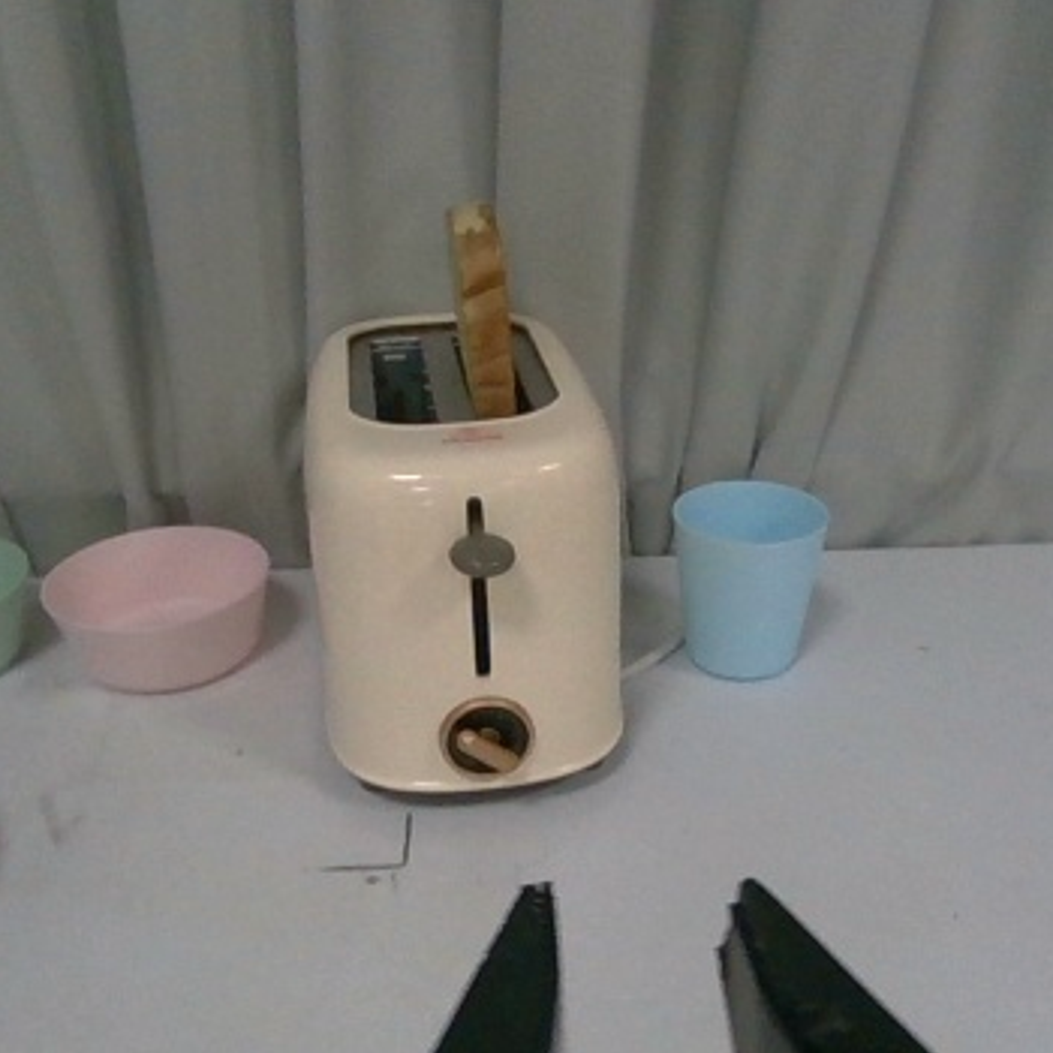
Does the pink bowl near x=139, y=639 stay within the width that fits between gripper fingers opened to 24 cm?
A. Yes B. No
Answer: A
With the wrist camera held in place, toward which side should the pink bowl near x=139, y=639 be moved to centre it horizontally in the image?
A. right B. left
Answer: A
